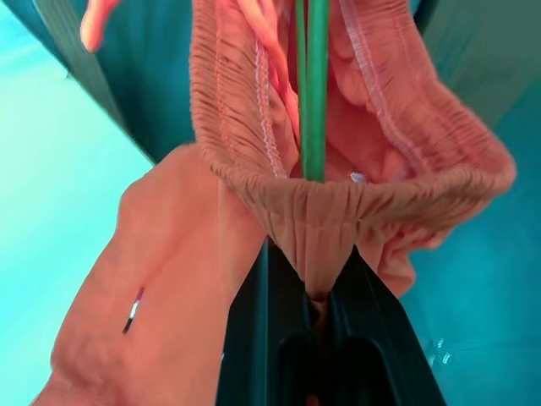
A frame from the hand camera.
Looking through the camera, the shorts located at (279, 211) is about 2.5in away.
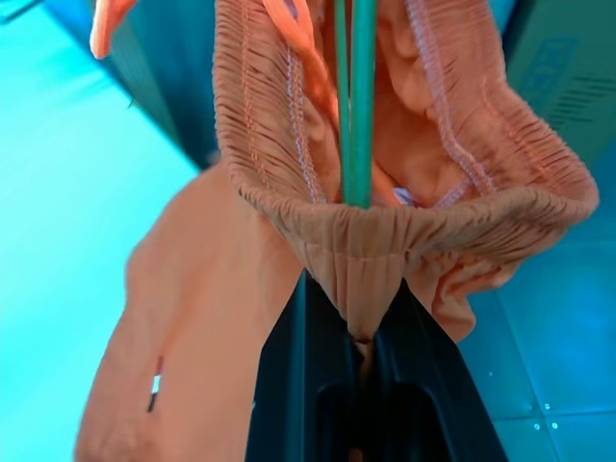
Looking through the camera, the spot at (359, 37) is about 2.8in away.
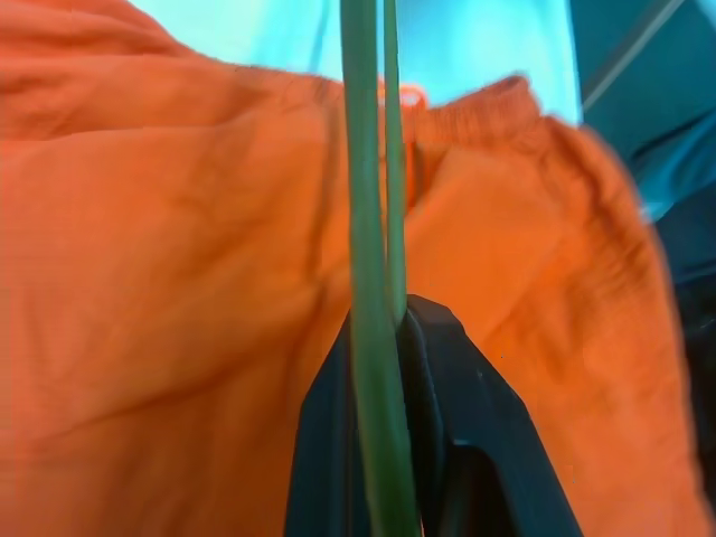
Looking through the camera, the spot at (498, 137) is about 8.2in away.
